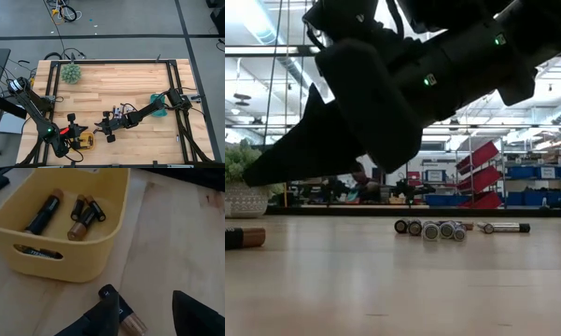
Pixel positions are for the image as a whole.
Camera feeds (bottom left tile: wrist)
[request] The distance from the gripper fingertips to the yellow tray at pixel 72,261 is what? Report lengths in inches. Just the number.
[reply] 2.4
